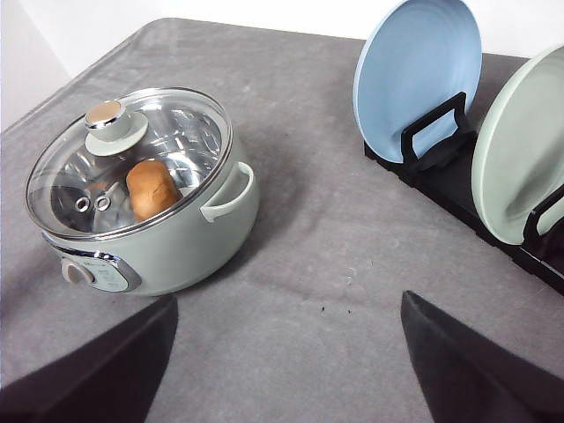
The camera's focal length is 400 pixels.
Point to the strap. can't see any strap
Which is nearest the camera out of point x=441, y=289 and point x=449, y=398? point x=449, y=398
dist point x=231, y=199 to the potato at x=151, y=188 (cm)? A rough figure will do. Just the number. 11
